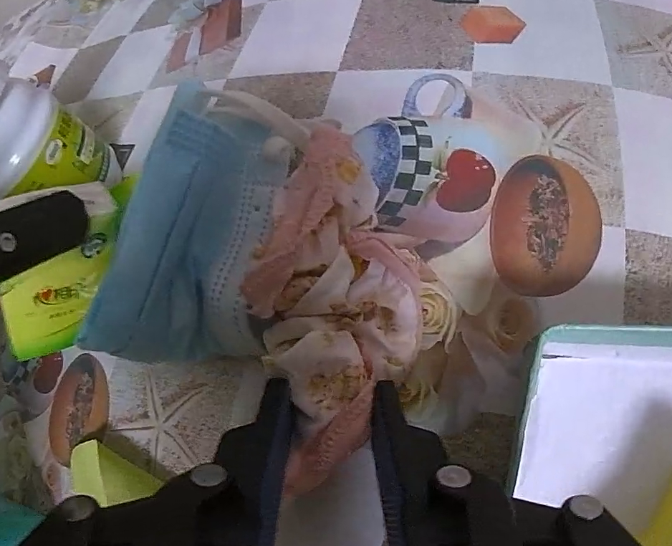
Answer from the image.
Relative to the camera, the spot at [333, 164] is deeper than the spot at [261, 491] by five centimetres.
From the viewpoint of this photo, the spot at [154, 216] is twelve centimetres away.
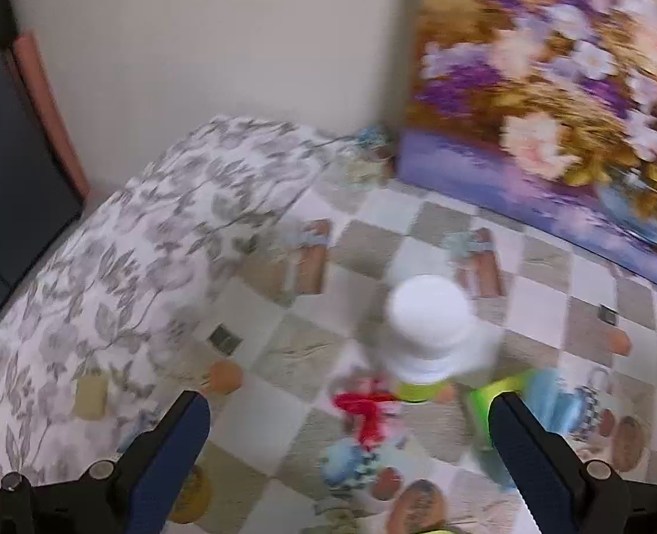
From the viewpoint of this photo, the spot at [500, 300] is thirty-one centimetres away.
